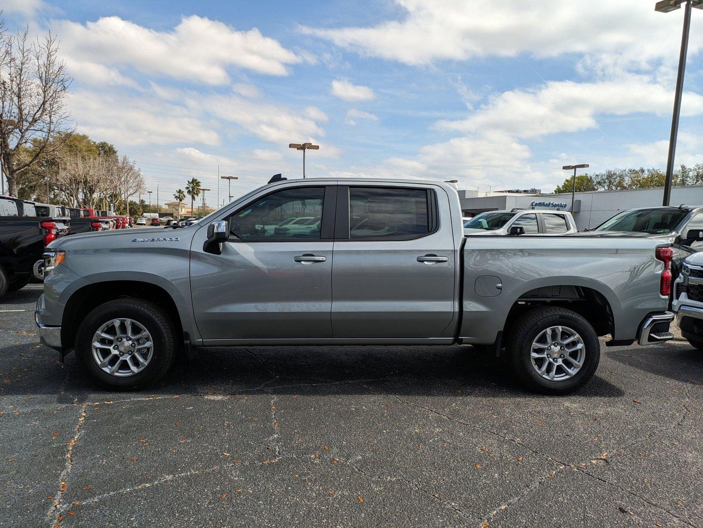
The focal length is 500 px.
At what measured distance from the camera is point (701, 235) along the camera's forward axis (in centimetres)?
712

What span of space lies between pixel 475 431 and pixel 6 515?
2.96 m

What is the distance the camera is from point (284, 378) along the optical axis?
492 centimetres

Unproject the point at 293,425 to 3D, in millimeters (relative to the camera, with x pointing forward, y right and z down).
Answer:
(3799, -441, 1222)

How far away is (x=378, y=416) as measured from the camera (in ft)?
13.1

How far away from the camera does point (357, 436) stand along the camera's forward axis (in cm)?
363

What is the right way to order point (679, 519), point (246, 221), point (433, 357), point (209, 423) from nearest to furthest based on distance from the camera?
point (679, 519), point (209, 423), point (246, 221), point (433, 357)

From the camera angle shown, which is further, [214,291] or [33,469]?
[214,291]

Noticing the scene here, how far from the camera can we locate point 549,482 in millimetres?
3049

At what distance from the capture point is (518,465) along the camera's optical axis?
3242mm

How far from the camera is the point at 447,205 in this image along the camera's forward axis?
4.62m

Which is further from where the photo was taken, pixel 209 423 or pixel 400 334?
pixel 400 334

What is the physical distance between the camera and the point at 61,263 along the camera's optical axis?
14.5ft

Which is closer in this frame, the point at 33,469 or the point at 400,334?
the point at 33,469

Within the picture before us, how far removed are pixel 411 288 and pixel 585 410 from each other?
5.88 ft

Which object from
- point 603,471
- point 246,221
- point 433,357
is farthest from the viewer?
point 433,357

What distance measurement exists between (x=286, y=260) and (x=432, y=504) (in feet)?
7.62

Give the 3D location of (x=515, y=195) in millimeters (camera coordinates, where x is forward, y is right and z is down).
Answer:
(50844, 16579, -6921)

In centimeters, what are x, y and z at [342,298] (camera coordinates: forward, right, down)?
(442, -8, 30)

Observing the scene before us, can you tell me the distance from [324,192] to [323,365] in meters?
1.94

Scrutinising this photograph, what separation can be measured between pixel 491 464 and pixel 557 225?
10282mm

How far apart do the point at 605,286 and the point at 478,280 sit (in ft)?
3.81

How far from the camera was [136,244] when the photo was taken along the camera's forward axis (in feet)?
14.4
